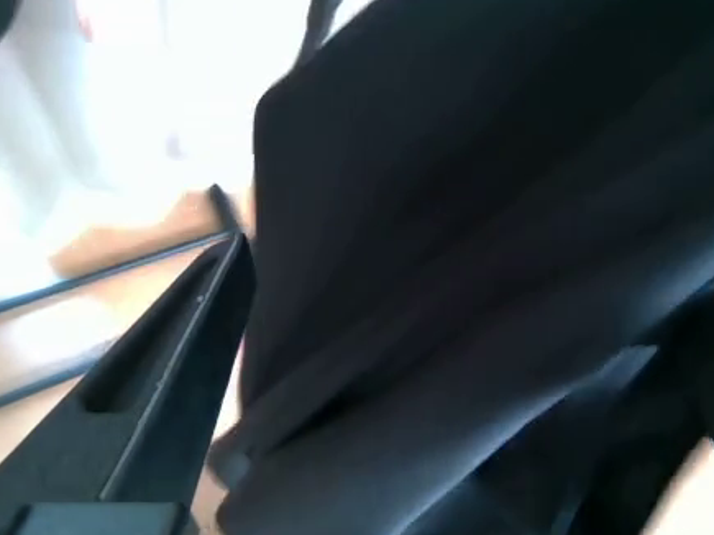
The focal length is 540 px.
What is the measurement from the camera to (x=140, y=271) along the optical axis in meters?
1.115

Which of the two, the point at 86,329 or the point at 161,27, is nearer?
the point at 161,27

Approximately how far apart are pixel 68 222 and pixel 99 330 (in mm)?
221

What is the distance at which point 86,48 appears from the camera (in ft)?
2.300

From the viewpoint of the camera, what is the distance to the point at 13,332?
1.026 meters

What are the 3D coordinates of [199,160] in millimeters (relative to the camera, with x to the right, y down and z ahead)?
(-305, -211, 1090)

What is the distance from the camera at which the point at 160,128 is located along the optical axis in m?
0.945

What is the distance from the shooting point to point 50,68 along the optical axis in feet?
2.353

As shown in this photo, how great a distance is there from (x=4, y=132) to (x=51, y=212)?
26.6 centimetres

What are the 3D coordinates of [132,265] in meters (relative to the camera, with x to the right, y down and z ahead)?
(-0.442, -0.005, 1.116)

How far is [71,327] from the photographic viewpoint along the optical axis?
1052 mm

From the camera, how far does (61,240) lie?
1.101 m

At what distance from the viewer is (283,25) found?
824 mm

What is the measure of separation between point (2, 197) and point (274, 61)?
0.490m

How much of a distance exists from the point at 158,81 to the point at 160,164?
0.251 metres

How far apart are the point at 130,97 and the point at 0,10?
0.308 m

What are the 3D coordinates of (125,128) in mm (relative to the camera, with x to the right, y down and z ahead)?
(-368, -224, 906)

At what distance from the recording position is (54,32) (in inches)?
25.82

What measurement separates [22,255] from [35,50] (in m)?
0.518

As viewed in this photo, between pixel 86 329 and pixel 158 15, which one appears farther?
pixel 86 329
